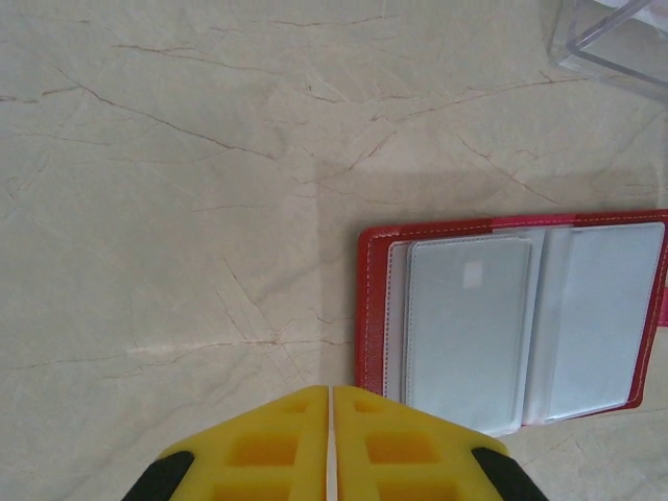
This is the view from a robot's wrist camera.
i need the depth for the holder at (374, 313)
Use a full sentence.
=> The distance from the camera to the holder at (374, 313) is 0.154 m.
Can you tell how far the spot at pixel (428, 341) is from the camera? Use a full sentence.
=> Seen from the camera, the spot at pixel (428, 341) lies at a depth of 0.162 m.
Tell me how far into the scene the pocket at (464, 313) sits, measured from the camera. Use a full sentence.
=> The camera sees the pocket at (464, 313) at a depth of 0.164 m.
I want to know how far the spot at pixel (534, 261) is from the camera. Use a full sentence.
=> From the lens, the spot at pixel (534, 261) is about 0.169 m away.
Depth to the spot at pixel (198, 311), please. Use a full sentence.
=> Along the camera's viewing axis, the spot at pixel (198, 311) is 0.143 m out.
